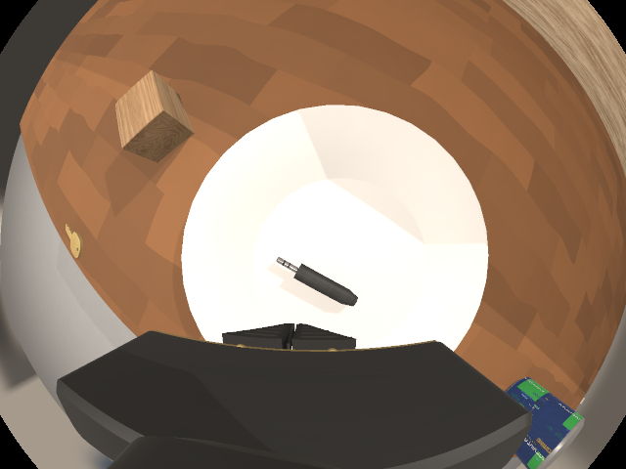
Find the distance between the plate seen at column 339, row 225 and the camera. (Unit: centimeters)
The plate seen at column 339, row 225 sits about 13.7 centimeters away.
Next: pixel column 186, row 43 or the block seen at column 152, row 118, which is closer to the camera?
It looks like the block seen at column 152, row 118 is nearer.
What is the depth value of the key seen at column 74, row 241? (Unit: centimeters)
The key seen at column 74, row 241 sits about 14.3 centimeters away.
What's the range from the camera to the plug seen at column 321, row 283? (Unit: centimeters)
Roughly 12.8 centimeters.
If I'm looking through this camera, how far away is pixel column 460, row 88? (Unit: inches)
Somewhere near 5.3 inches.
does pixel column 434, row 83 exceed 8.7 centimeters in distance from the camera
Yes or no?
yes
